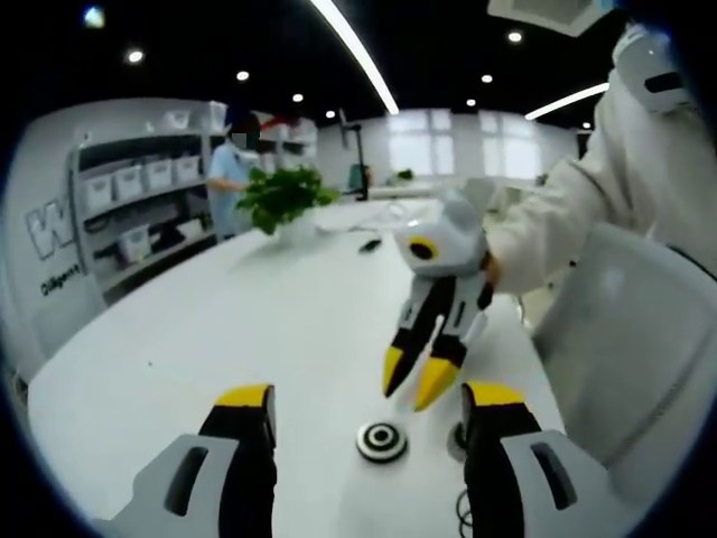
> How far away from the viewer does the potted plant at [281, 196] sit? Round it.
71cm.
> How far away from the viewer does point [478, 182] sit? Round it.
95cm.
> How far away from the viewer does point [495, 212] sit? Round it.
452cm.
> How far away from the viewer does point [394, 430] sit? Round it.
17cm.
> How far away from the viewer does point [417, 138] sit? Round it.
444cm.
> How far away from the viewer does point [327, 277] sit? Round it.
54cm.
